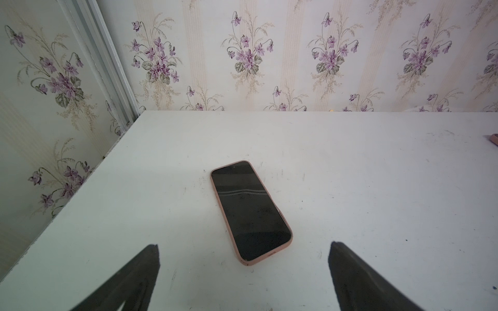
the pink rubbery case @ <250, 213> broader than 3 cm yes
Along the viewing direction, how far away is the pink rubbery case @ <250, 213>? 0.24 m
